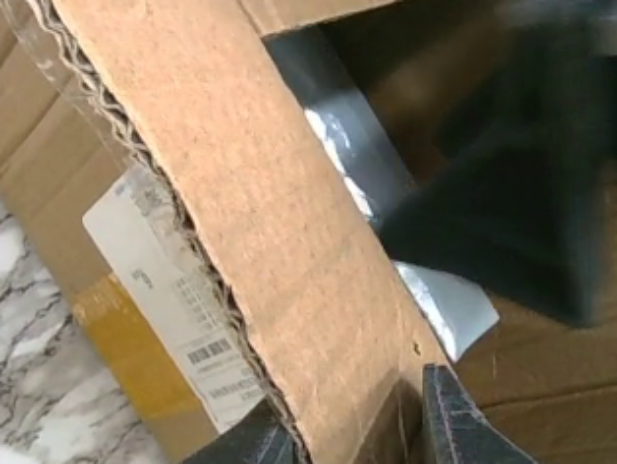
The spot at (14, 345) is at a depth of 298 mm.
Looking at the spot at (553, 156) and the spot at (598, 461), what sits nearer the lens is the spot at (553, 156).
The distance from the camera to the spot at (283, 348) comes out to 117 mm.
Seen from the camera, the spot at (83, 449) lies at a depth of 299 mm.
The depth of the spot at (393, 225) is 252 mm.
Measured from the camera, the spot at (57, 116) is 258 mm away.
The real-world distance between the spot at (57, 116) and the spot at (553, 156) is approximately 157 mm.
